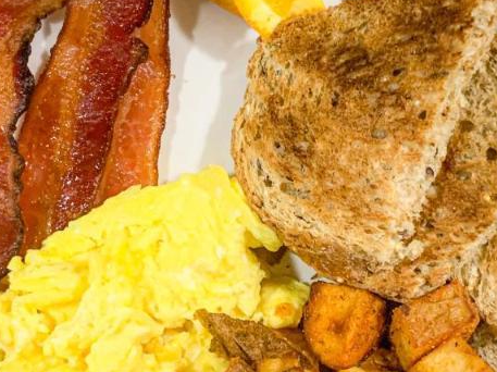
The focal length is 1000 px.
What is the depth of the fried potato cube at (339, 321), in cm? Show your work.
Edges: (335, 283), (335, 370)
Physical size ~ 2.4 cm
Size in pixels = 370 - 283 = 87 px
Distance = focal length * physical size / size in pixels = 1000 * 2.4 / 87 = 27.6 cm
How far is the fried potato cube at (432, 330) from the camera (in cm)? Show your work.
Edges: (390, 344), (472, 301)
Physical size ~ 2.5 cm
Size in pixels = sqrt((472 - 390)**2 + (344 - 301)**2) = 93 px
Distance = focal length * physical size / size in pixels = 1000 * 2.5 / 93 = 26.9 cm
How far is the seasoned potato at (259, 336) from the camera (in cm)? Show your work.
Edges: (200, 317), (305, 356)
Physical size ~ 3.0 cm
Size in pixels = sqrt((305 - 200)**2 + (356 - 317)**2) = 112 px
Distance = focal length * physical size / size in pixels = 1000 * 3.0 / 112 = 26.8 cm
